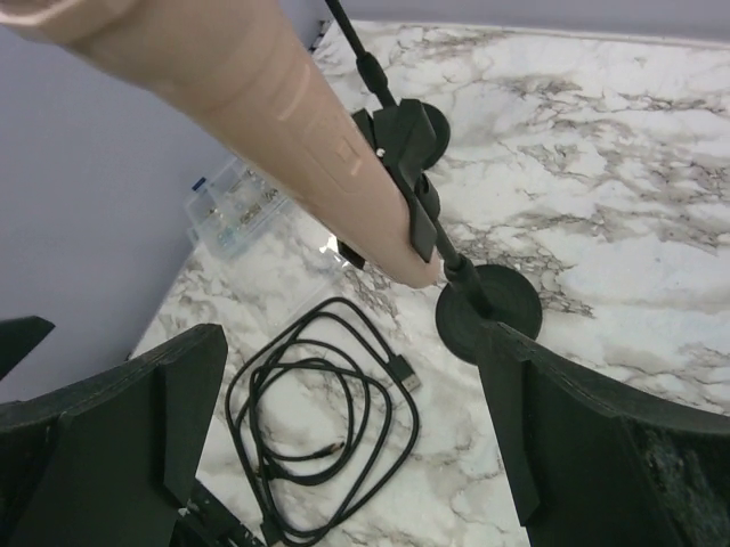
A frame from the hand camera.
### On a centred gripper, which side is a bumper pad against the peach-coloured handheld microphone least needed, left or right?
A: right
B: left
A

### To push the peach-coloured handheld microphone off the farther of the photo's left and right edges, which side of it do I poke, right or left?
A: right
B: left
B

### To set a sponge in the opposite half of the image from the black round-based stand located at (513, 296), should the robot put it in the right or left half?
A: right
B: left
B

